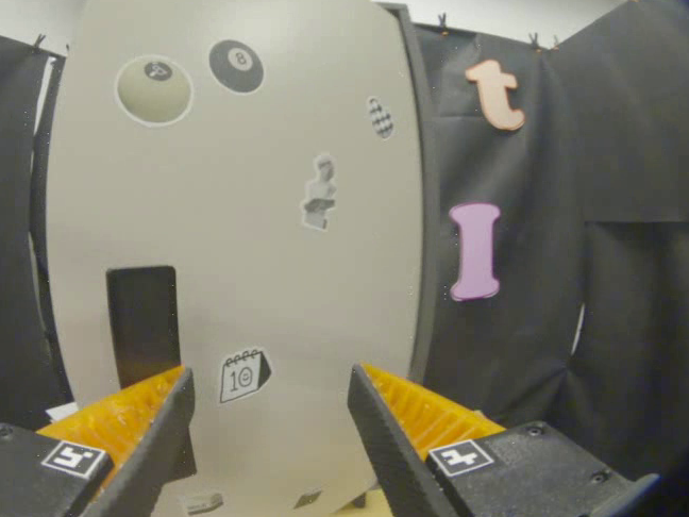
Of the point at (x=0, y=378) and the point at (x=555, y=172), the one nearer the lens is the point at (x=0, y=378).
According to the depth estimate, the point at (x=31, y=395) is 67.5 centimetres from the camera.
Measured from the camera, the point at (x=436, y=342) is 98.8 centimetres away.
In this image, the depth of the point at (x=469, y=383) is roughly 101.6 centimetres.
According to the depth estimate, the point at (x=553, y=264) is 97.2 centimetres from the camera.
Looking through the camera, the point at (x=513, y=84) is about 91.3 centimetres away.
